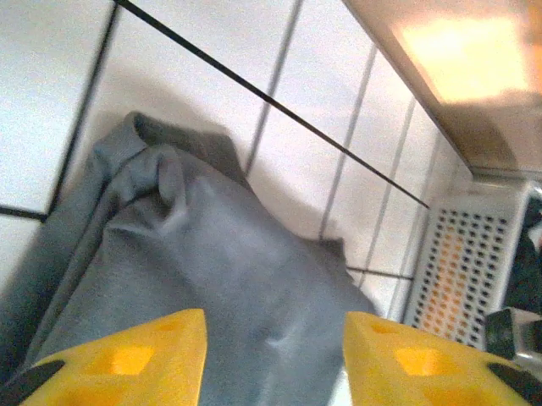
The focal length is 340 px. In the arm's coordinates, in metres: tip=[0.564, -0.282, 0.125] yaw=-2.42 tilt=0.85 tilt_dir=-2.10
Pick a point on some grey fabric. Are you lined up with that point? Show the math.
Grey fabric: pixel (104, 260)
Going straight down, the gripper lands at: (131, 249)
Gap right in the picture ≈ -0.010 m
Gap up in the picture ≈ -0.003 m
Picture right, in the arm's axes = (cos(yaw), sin(yaw)) = (cos(-2.42), sin(-2.42)) = (-0.751, -0.661)
Picture up, in the arm's axes = (-sin(yaw), cos(yaw)) = (0.661, -0.751)
Move = gap right * picture right + gap up * picture up = -0.010 * (-0.751, -0.661) + (-0.003) * (0.661, -0.751) = (0.006, 0.009) m
New position = tip + move = (0.564, -0.282) + (0.006, 0.009) = (0.570, -0.273) m
Length of the move = sqrt(0.006^2 + 0.009^2) = 0.011 m
Lined up (within 0.02 m)? 0.011 < 0.02, so yes
